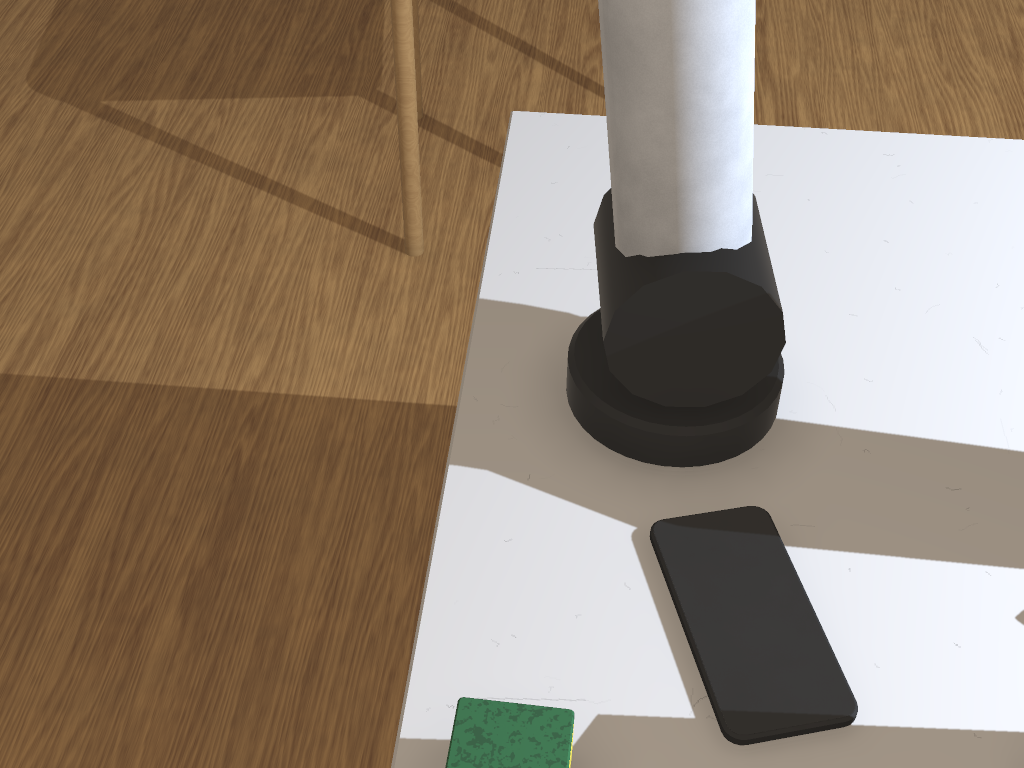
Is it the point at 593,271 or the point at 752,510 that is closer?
the point at 752,510

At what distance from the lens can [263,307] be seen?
193.7 centimetres

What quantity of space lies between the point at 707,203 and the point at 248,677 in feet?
3.068

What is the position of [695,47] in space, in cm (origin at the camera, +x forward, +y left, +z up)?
(67.2, -9.1, 16.7)

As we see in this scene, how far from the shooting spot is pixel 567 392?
2.873 ft

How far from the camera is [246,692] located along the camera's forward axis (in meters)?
1.461

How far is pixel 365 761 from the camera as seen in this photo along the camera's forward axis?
55.12 inches

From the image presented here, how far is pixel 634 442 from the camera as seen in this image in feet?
2.716

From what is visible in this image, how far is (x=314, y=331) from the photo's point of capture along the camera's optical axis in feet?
6.232

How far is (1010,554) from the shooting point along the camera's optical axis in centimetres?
78.9

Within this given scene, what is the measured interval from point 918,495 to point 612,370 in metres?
0.204

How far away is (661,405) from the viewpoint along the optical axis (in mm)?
828

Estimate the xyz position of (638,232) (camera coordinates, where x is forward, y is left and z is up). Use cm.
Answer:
(76.2, -7.1, 8.5)

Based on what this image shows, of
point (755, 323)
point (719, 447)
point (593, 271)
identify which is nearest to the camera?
point (755, 323)

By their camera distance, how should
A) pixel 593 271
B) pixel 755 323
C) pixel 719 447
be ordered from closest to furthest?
pixel 755 323
pixel 719 447
pixel 593 271

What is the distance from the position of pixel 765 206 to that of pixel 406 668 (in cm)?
70.2

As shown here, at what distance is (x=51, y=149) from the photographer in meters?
2.233

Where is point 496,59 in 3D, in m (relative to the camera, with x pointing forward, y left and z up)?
(2.458, 0.028, 0.588)

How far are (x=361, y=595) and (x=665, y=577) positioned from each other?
0.842 metres

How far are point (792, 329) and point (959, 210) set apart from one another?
0.206 m

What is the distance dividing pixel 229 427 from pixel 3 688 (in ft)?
1.447

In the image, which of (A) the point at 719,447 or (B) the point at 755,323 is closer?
(B) the point at 755,323
